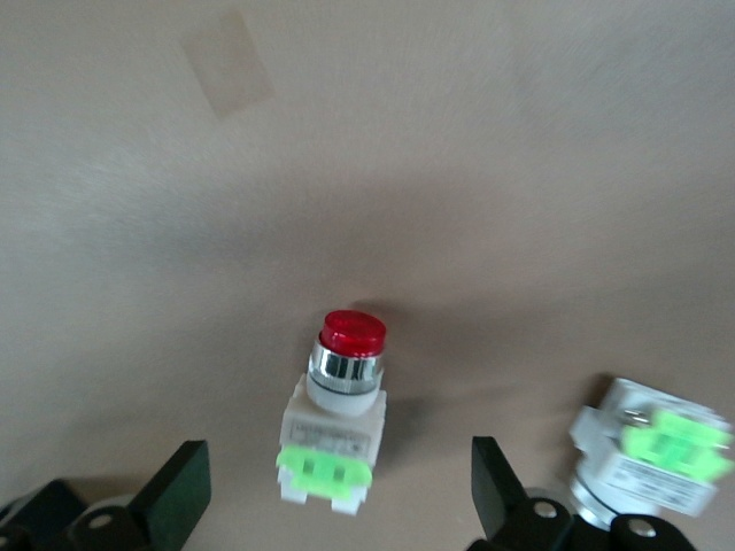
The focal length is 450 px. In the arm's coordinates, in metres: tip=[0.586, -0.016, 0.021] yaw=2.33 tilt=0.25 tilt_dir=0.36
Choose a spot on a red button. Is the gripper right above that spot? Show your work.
Red button: at (339, 416)
Spot straight below the gripper: (343, 446)
Offset right in the picture ≈ -0.002 m
Offset up in the picture ≈ 0.011 m
Picture right, in the arm's axes = (cos(yaw), sin(yaw)) = (cos(2.33), sin(2.33)) = (-0.688, 0.725)
Picture up, in the arm's axes = (-sin(yaw), cos(yaw)) = (-0.725, -0.688)
Move = offset right × picture right + offset up × picture up = -0.002 × (-0.688, 0.725) + 0.011 × (-0.725, -0.688) = (-0.007, -0.009) m
New position = tip + move = (0.586, -0.016) + (-0.007, -0.009) = (0.579, -0.025) m
Length of the move = √((-0.007)² + (-0.009)²) = 0.011 m
Lined up (within 0.02 m)? 0.011 < 0.02, so yes
